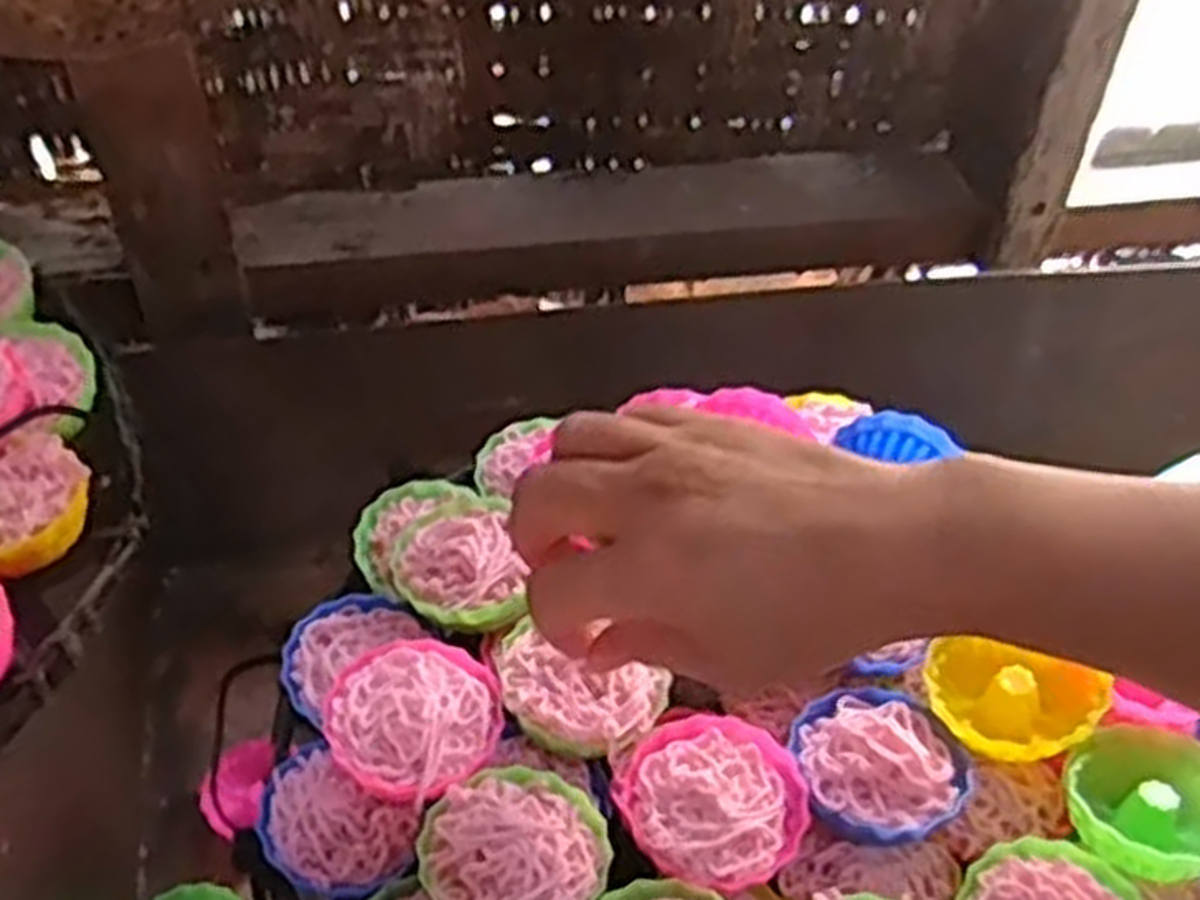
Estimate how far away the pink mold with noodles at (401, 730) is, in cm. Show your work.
Edges: (322, 721), (503, 720)
Actual span ≈ 6.4 cm
Span in the image = √((503 - 322)² + (721 - 720)²) = 181 px
Focal length ≈ 1220 px
Depth = focal length · actual span / span in the image = 1220 · 6.4 / 181 = 43.1 cm
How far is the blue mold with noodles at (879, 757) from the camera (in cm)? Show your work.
Edges: (796, 761), (970, 761)
Actual span ≈ 6.1 cm
Span in the image = 970 - 796 = 174 px
Depth = focal length · actual span / span in the image = 1220 · 6.1 / 174 = 42.8 cm
